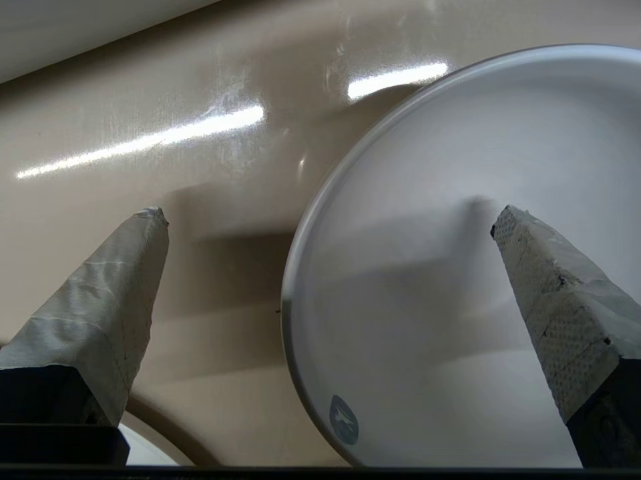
Tell me how far into the scene point column 323, row 259 sits, measured from the camera. Tell me briefly. Answer: About 12.8cm.
Give an estimate of the distance between point column 26, row 136 and point column 145, row 166. Tell me briefly. Answer: Just about 4.4cm.
Point column 323, row 259 and point column 605, row 174: distance? Answer in a sentence. Answer: That's roughly 8.1cm.
Estimate, in the real 3D scene, the distance from point column 97, row 25 to point column 535, row 21. Tell me briefly. Answer: About 13.9cm, straight-line.
Guess how far point column 26, row 136 is from the lens. Answer in a sentence. Answer: Its depth is about 15.0cm.
depth check: point column 605, row 174 beyond point column 145, row 166? Answer yes or no. Answer: no
How far from the camera would you say point column 535, row 21 is? Answer in a sentence. Answer: It's 15.1cm away.
With point column 97, row 25 as zero, what's the depth of point column 19, row 299? Tell me briefly. Answer: Around 4.6cm deeper.
